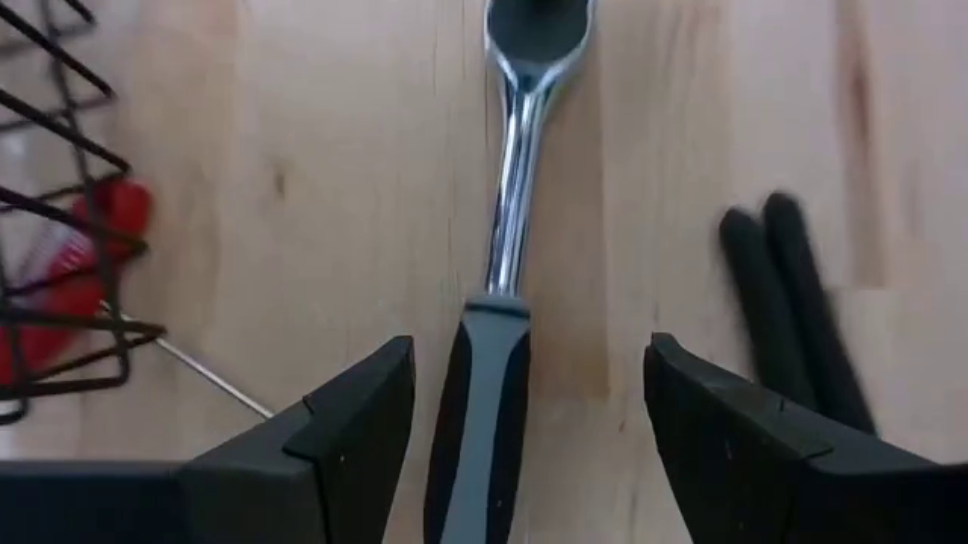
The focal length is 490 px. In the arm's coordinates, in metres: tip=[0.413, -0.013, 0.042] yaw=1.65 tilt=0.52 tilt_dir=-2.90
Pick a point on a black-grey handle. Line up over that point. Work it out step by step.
Black-grey handle: at (477, 416)
Spot straight below the gripper: (533, 360)
Offset right in the picture ≈ -0.015 m
Offset up in the picture ≈ -0.015 m
Picture right, in the arm's axes = (cos(yaw), sin(yaw)) = (cos(1.65), sin(1.65)) = (-0.079, 0.997)
Picture up, in the arm's axes = (-sin(yaw), cos(yaw)) = (-0.997, -0.079)
Move = offset right * picture right + offset up * picture up = -0.015 * (-0.079, 0.997) + (-0.015) * (-0.997, -0.079) = (0.016, -0.014) m
Goal = tip + move = (0.413, -0.013) + (0.016, -0.014) = (0.429, -0.027) m
Distance to move = sqrt(0.016^2 + (-0.014)^2) = 0.021 m
Lined up before the move (within 0.02 m)? 0.021 >= 0.02, so no
